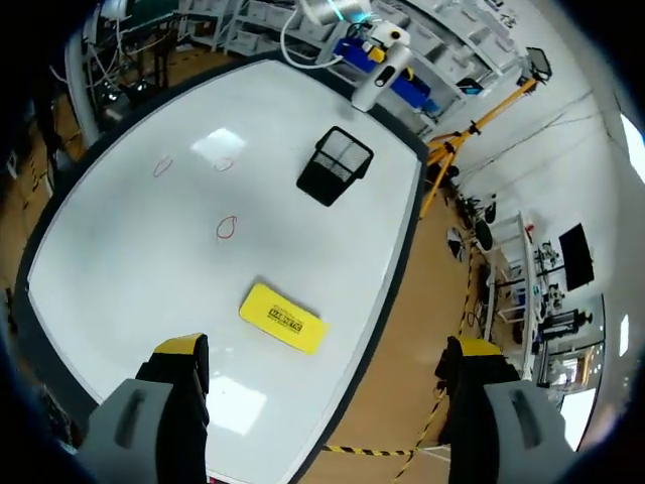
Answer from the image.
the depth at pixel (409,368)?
1.234 metres

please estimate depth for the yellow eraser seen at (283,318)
0.247 metres

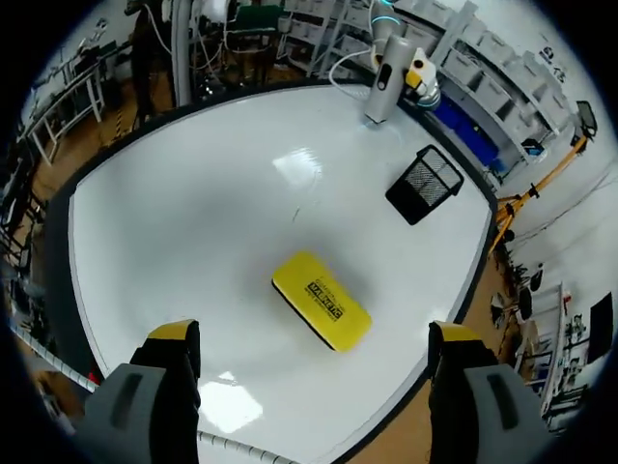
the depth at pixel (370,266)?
0.254 metres

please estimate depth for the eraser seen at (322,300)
0.195 metres

